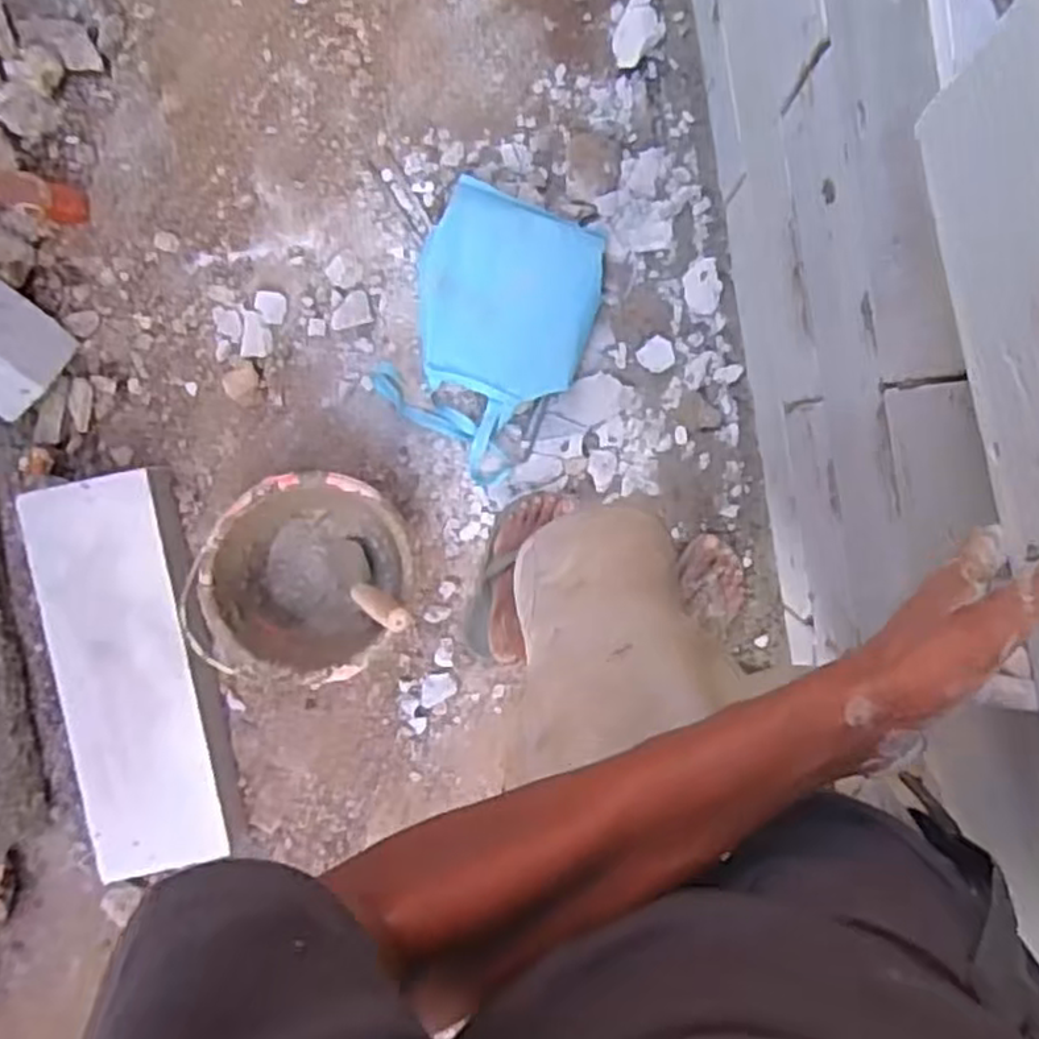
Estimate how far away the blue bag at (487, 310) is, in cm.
132.6
